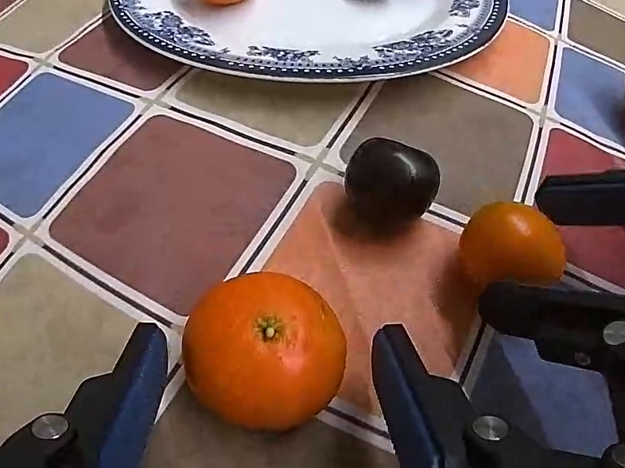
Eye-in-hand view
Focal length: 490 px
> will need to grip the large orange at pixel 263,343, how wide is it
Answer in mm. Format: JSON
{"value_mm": 39}
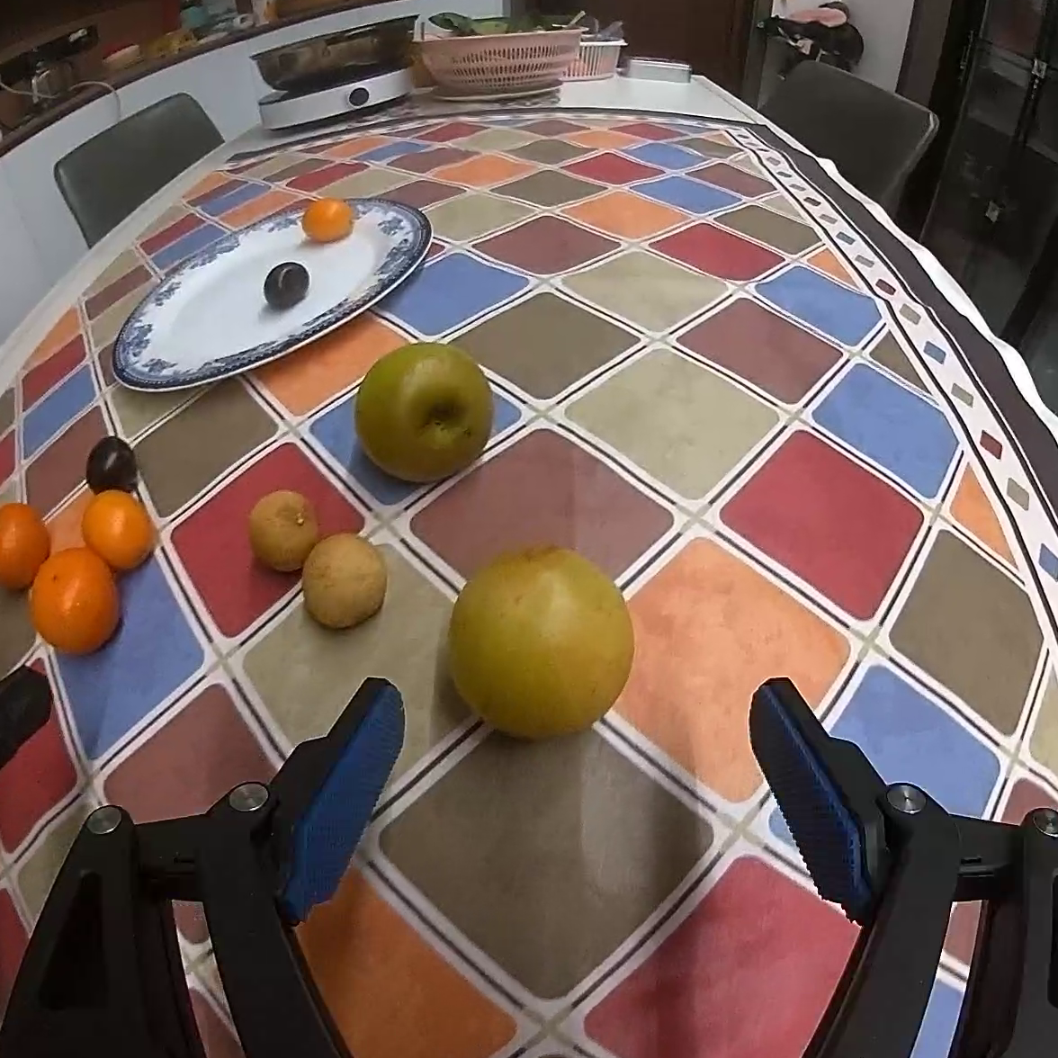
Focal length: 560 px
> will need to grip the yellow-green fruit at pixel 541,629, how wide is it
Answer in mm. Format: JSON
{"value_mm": 45}
